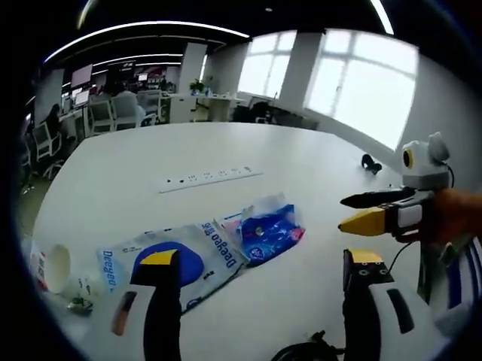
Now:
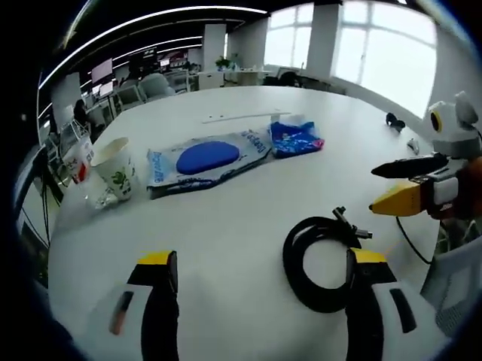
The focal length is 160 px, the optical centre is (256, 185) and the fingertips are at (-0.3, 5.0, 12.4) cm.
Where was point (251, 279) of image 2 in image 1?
out of view
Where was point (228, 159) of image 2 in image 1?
[191, 277]
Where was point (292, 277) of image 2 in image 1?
out of view
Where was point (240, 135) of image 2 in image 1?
[203, 232]
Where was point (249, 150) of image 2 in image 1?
[216, 262]
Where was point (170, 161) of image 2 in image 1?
[124, 268]
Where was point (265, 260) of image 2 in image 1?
out of view
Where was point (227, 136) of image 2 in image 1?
[188, 231]
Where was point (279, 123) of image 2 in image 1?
[253, 218]
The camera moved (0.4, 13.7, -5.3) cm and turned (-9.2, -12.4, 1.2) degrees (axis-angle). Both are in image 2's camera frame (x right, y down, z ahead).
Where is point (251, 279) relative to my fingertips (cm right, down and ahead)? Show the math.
In image 1: out of view, so can't triangulate
Depth by eye ≈ 13.8 cm
Right of the camera ≈ -0.5 cm
Down from the camera ≈ 9.3 cm
From the fingertips = (right, down, depth) - fingertips = (-0.5, 9.3, 13.8) - (-0.3, 5.0, 12.4) = (-0.2, 4.3, 1.4) cm
Would closing now pinch that exact spot? no
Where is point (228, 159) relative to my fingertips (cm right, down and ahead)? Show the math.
In image 1: (191, 277)
Lens distortion: too large to triangulate
Depth by eye ≈ 25.7 cm
Right of the camera = (x - centre x) · depth / focal length = (228 - 256) · 25.7 / 160 = -4.5 cm
Down from the camera = (y - centre y) · depth / focal length = (159 - 185) · 25.7 / 160 = -4.2 cm
From the fingertips = (right, down, depth) - fingertips = (-4.5, -4.2, 25.7) - (-0.3, 5.0, 12.4) = (-4.2, -9.2, 13.3) cm
Would closing now pinch that exact spot? no
